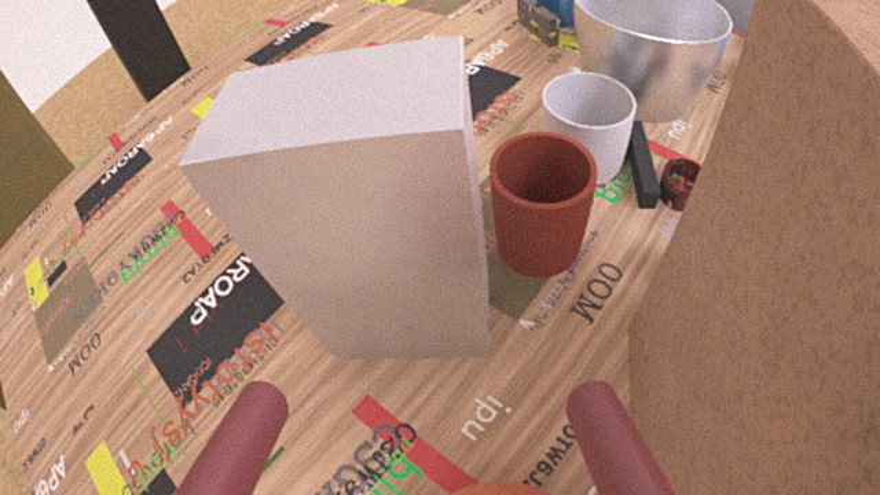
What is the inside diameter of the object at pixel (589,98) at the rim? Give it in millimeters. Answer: 74 millimetres
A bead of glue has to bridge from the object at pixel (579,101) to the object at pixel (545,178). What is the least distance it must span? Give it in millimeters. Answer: 33 millimetres
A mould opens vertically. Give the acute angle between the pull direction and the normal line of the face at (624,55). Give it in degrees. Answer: 84°
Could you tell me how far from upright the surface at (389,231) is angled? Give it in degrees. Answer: 0°
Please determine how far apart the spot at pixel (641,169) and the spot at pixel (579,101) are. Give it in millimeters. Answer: 88 millimetres
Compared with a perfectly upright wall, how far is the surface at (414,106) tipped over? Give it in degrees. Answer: 90°
